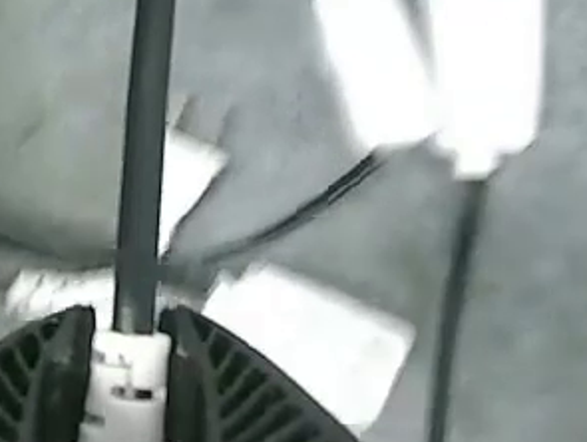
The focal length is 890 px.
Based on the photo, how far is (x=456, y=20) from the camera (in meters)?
0.27

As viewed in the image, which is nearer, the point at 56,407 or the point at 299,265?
the point at 56,407

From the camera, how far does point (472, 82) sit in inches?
10.87

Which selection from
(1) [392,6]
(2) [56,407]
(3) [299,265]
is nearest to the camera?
(2) [56,407]

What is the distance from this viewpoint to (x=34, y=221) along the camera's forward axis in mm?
255

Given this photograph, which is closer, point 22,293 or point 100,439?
point 100,439

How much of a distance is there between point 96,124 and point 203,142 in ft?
0.11

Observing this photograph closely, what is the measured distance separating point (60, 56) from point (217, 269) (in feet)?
0.26

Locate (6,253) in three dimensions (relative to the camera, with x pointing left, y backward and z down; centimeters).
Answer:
(8.3, -25.4, 1.0)

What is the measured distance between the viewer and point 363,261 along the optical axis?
275 mm

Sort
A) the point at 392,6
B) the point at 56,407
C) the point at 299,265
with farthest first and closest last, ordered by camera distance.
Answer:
the point at 299,265, the point at 392,6, the point at 56,407

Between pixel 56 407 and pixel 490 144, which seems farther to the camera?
pixel 490 144

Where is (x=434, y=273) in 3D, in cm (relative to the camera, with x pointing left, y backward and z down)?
(-4.2, -28.0, 1.6)

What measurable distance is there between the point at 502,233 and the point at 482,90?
4.4 centimetres

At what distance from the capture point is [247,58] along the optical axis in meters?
0.27

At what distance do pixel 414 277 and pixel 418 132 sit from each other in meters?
0.04

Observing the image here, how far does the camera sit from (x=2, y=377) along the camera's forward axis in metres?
0.10

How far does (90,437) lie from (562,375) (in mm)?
205

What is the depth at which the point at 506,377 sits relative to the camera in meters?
0.29

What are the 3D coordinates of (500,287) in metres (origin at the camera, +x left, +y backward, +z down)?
(-0.063, -0.285, 0.020)

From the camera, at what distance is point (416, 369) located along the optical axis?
0.28 meters

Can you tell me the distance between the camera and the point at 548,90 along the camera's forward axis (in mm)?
285

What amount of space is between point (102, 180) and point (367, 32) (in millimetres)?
87
